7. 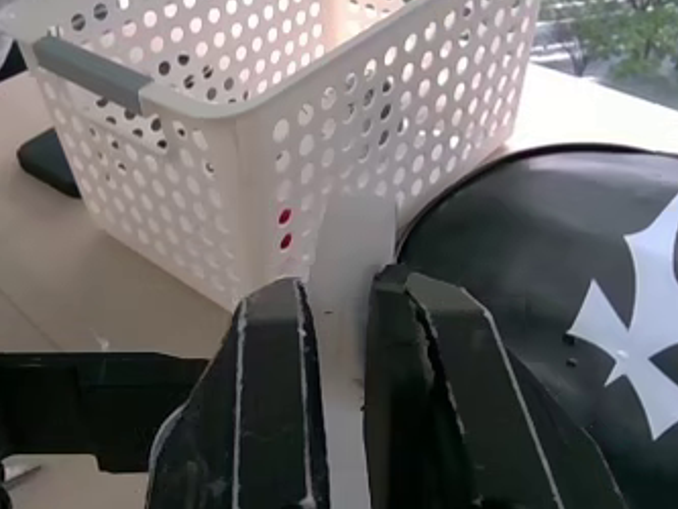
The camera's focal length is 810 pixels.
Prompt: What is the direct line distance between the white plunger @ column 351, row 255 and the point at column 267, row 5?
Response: 37.7 cm.

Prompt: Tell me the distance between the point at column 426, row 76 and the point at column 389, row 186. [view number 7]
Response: 4.3 cm.

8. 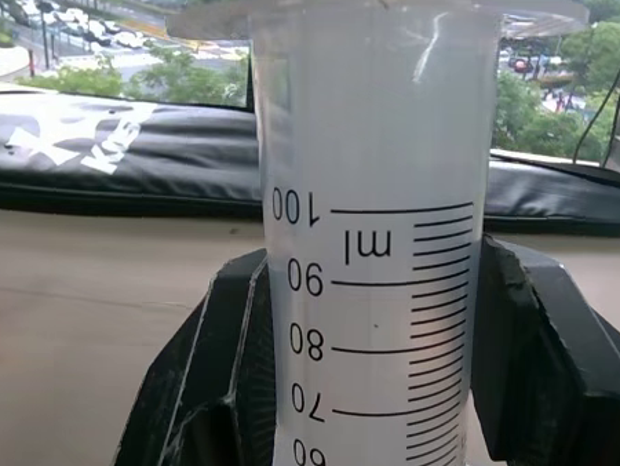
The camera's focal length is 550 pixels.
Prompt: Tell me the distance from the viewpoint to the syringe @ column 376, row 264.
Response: 7.9 cm.

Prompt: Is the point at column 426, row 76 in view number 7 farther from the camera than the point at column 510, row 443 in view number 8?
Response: Yes.

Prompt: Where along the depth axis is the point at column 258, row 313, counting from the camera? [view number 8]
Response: 8.0 cm.

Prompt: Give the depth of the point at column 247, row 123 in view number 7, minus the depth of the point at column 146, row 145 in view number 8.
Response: -19.3 cm.

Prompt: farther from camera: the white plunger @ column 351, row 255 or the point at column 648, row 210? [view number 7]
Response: The point at column 648, row 210.

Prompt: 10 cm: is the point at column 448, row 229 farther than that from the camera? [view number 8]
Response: No.

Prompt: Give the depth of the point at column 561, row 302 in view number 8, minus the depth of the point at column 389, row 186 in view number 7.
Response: -24.4 cm.

